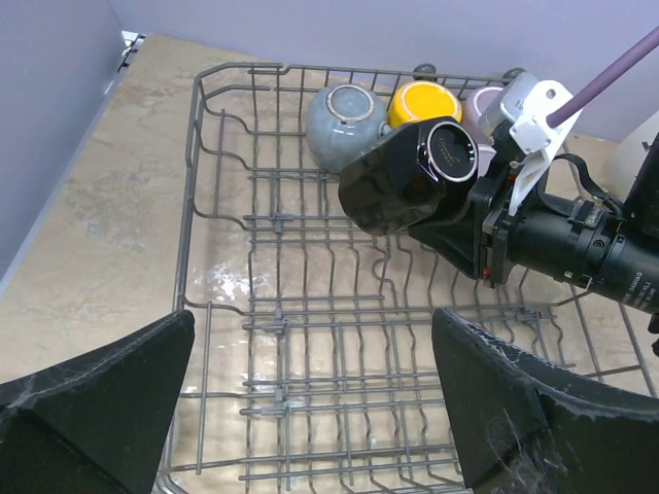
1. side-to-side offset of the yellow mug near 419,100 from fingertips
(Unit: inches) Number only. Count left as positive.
-4.3
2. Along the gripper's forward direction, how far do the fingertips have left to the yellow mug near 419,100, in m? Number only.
0.358
